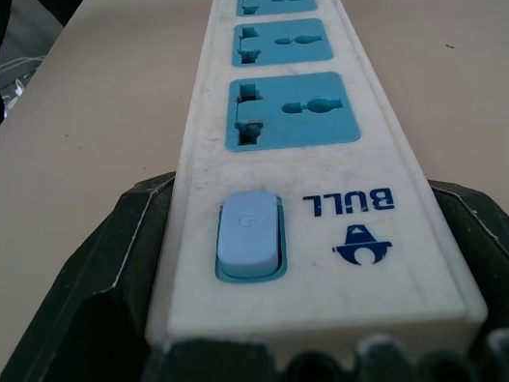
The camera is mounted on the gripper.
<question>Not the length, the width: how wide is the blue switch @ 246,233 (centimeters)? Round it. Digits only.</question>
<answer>1</answer>
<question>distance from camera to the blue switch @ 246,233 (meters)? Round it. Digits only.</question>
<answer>0.07</answer>
